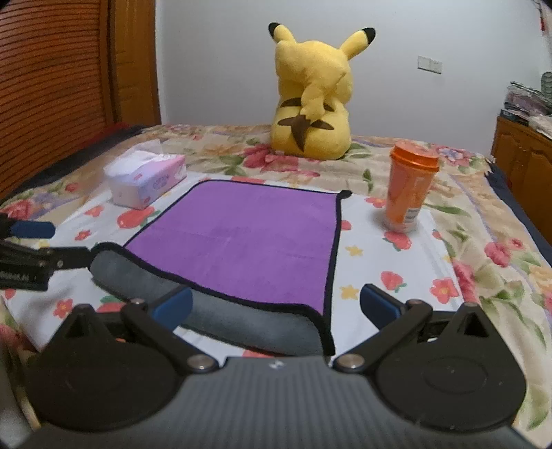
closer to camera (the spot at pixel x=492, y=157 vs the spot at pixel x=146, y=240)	spot at pixel x=146, y=240
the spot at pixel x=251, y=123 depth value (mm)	1725
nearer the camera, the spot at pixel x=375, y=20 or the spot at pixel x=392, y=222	spot at pixel x=392, y=222
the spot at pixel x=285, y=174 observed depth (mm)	615
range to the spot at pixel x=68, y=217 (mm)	426
